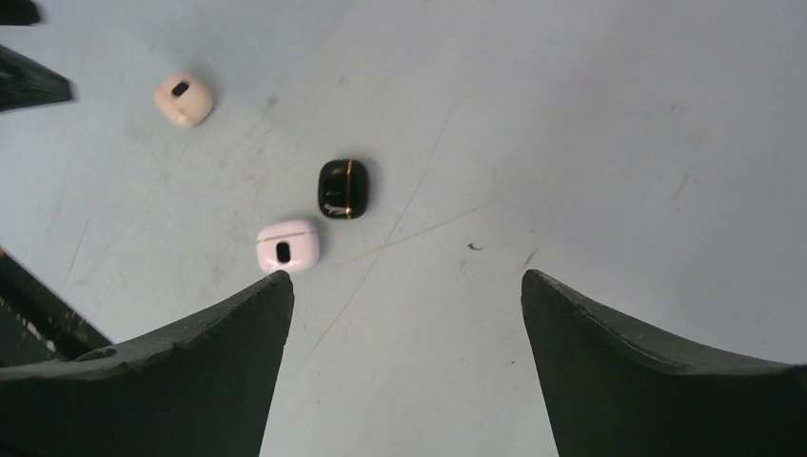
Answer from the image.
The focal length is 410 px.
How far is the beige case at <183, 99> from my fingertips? roughly 34.0 centimetres
